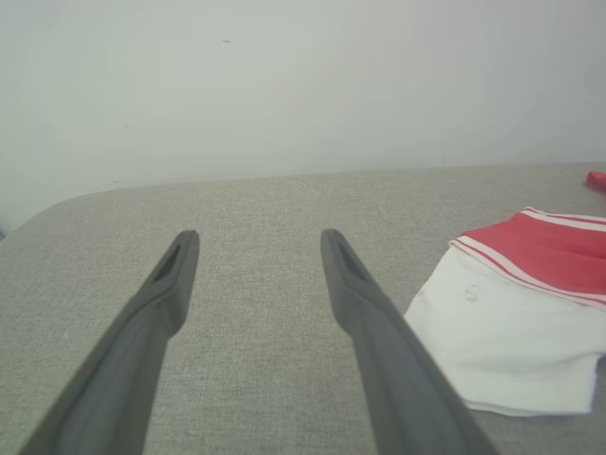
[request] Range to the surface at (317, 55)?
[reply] 0.482 m
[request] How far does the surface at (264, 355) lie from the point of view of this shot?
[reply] 0.195 m
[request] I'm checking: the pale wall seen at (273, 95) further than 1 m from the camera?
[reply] no
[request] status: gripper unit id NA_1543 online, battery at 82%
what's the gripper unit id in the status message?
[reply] the gripper unit id is NA_1543.
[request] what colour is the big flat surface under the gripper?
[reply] grey
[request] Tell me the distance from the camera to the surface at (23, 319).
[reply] 0.224 m
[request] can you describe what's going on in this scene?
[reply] two dark gripper fingers reach in from the bottom over a mostly empty, fabric-like surface. a piece of red and white cloth lies off to one side, and there's a plain pale wall behind.
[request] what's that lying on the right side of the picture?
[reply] a red and white piece of cloth
